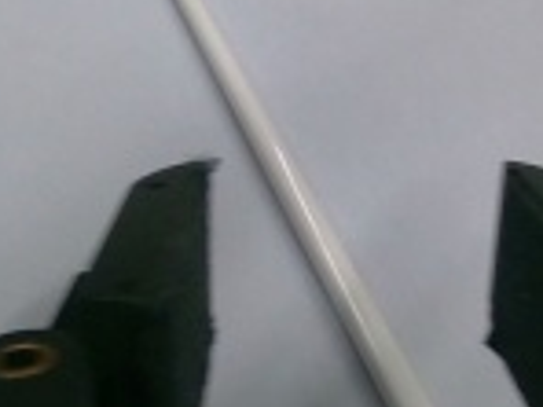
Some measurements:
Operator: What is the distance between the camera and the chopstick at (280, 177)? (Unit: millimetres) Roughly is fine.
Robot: around 163 millimeters
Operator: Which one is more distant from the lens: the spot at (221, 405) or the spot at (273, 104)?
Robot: the spot at (273, 104)
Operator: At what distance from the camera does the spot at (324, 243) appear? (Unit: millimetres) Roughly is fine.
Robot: around 157 millimeters
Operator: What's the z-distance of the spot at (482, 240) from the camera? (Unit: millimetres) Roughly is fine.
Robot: around 160 millimeters
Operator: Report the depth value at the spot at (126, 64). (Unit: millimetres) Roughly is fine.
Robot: around 174 millimeters
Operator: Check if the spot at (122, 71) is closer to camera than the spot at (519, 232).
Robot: nope
